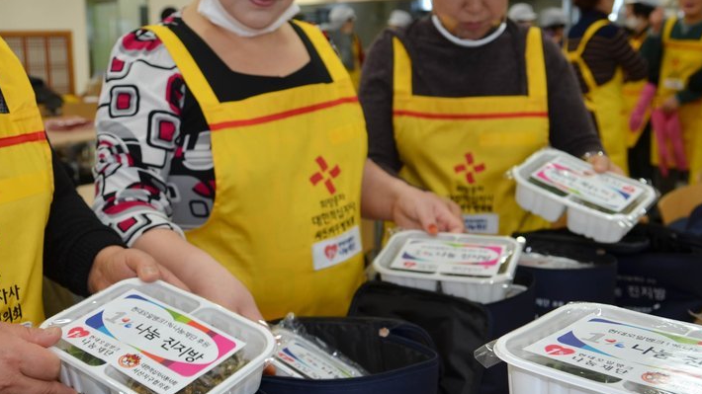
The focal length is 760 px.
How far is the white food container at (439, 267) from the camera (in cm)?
147.7
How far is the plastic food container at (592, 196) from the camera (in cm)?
171.5
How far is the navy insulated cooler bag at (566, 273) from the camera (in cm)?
152.4
